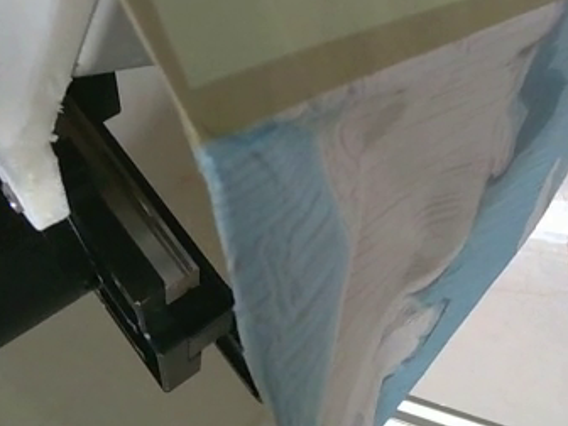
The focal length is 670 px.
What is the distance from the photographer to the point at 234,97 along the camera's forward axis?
6.2 centimetres

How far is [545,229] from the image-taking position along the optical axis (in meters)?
0.31

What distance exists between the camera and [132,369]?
0.753ft

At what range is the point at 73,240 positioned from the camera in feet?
0.43

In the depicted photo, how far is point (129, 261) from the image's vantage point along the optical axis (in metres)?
0.12

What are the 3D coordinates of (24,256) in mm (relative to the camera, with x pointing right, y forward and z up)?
(-48, 125, -8)

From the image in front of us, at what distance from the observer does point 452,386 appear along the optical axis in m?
0.38

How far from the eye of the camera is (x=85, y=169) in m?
0.12

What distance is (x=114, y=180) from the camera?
0.405 feet

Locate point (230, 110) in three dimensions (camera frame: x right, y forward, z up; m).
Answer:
(-0.005, 0.060, 0.009)

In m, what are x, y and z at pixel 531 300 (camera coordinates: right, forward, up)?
(0.125, 0.331, -0.044)

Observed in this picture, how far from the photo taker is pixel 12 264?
0.12 m
